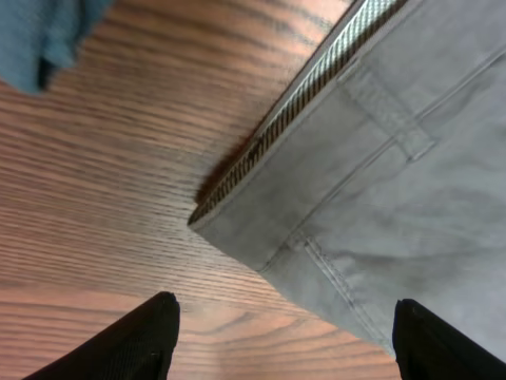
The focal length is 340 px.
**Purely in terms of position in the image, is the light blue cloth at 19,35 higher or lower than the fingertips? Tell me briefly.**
In the image, the light blue cloth at 19,35 appears higher than the fingertips.

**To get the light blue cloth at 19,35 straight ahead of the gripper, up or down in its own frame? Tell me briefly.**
Move the gripper up.

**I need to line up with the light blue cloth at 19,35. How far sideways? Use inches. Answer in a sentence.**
The sideways correction needed to align the end effector with the light blue cloth at 19,35 is 2.6 in left.

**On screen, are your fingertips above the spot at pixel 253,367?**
Yes.

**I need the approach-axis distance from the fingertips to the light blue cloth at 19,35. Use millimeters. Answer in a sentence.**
The axial distance from the jaws to the light blue cloth at 19,35 is 21 mm.

